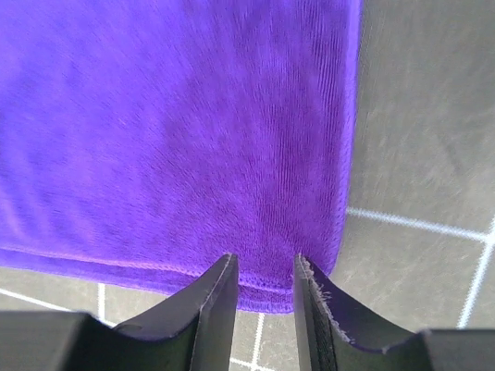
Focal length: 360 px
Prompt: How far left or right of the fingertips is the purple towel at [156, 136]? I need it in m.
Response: Left 0.058 meters

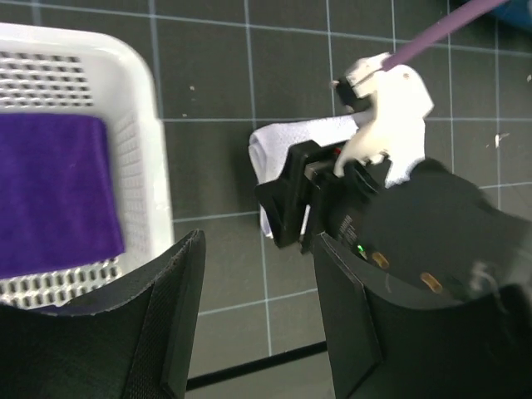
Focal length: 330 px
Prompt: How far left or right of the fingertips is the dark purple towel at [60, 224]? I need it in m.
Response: Left 0.183 meters

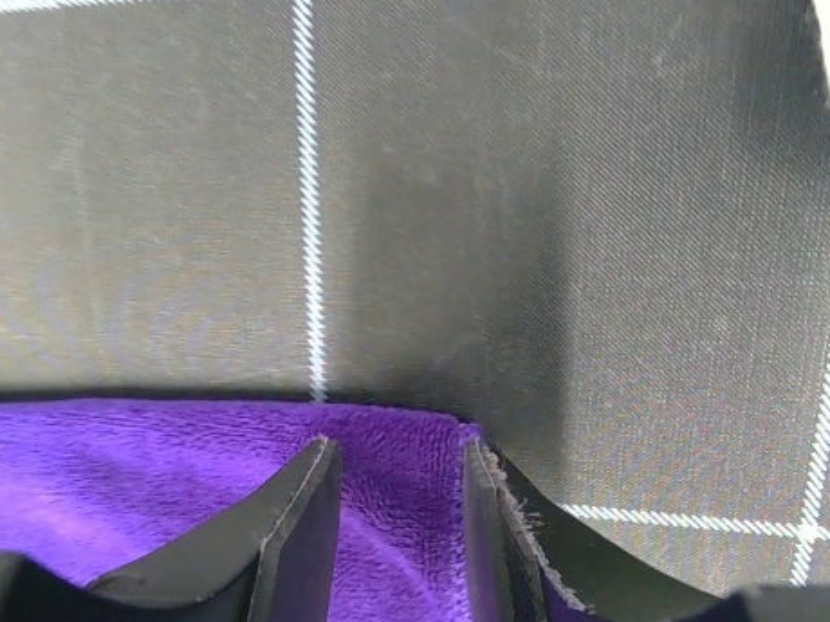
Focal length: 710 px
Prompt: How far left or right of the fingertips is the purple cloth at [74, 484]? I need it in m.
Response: Left 0.080 meters

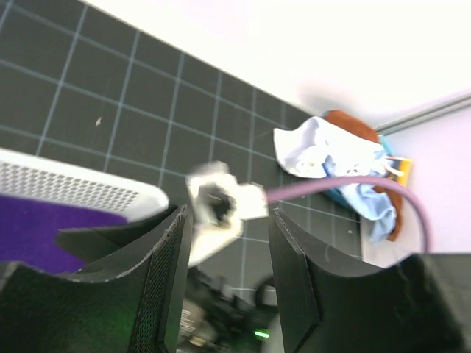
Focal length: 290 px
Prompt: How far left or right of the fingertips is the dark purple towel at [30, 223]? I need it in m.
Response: Left 0.295 meters

